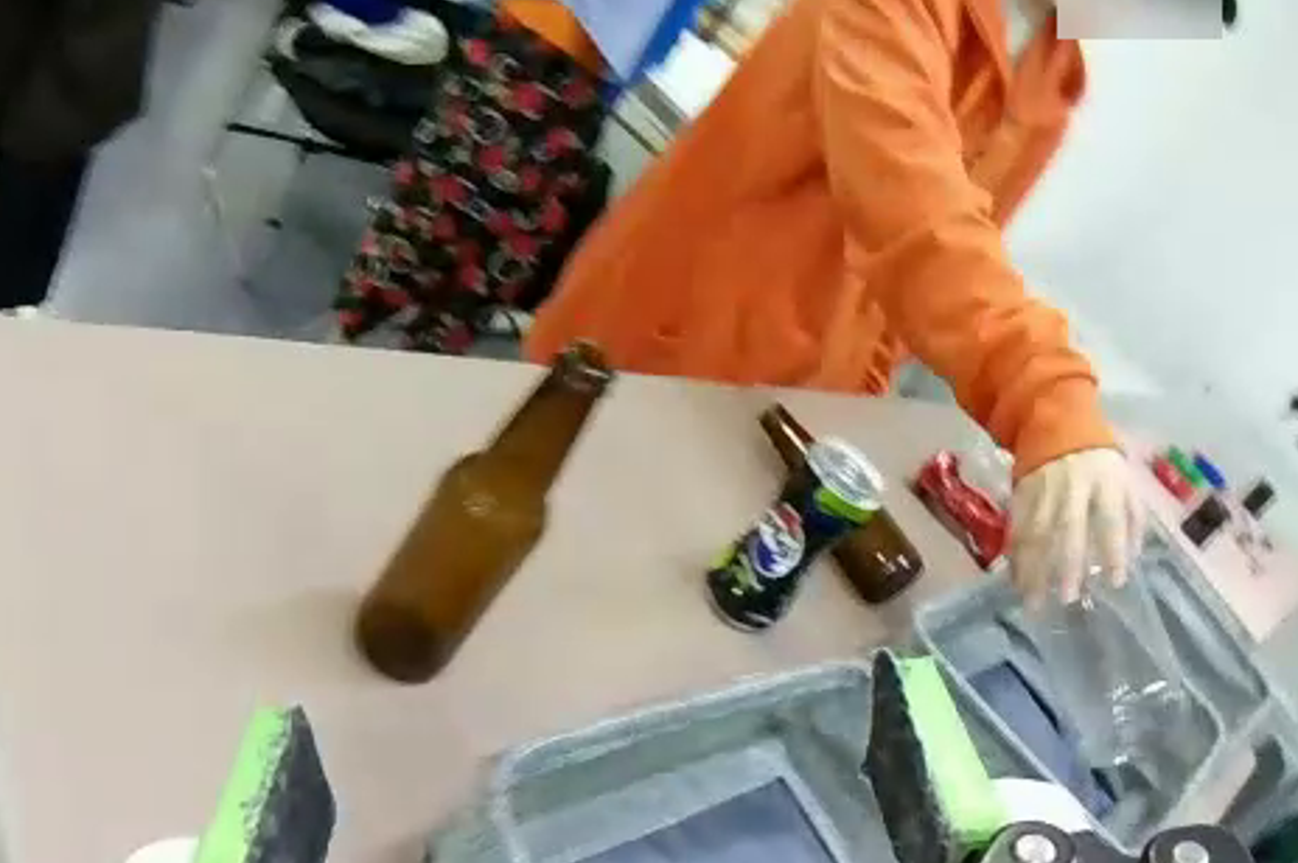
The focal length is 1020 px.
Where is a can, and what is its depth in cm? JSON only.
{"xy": [828, 497], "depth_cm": 59.6}
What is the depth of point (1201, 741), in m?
0.67
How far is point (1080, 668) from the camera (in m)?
0.76
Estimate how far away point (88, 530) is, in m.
0.45
